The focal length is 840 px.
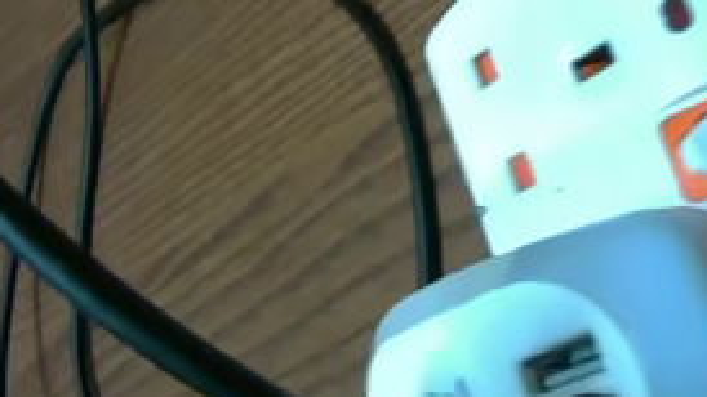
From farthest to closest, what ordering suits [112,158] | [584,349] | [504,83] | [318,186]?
[112,158] → [318,186] → [504,83] → [584,349]

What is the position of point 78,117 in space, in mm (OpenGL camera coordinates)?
(-98, 30, -338)

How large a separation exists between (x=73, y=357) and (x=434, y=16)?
0.201m

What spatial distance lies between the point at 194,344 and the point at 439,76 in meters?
0.099

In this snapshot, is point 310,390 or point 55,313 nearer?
point 310,390

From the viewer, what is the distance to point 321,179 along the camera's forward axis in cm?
23.9

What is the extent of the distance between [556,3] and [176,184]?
0.169 meters

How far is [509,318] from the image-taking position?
118 millimetres

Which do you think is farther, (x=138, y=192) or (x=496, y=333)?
(x=138, y=192)

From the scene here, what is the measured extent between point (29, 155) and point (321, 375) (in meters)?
0.178

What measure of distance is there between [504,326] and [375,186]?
10.8 centimetres

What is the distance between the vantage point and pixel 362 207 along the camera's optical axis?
22.7cm

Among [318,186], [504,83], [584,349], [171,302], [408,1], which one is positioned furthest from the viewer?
[171,302]

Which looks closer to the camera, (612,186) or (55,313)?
(612,186)

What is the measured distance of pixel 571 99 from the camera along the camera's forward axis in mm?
149

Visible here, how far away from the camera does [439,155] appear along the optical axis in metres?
0.207

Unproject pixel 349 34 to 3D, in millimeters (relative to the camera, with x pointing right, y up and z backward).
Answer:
(0, 44, -231)

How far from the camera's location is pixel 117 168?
0.318 m

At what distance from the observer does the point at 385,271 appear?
0.220 metres

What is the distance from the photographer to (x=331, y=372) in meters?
0.235

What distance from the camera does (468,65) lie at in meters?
0.167

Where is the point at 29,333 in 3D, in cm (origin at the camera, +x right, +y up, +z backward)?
(-12.6, -5.5, -36.5)

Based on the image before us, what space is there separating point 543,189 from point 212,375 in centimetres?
8.5
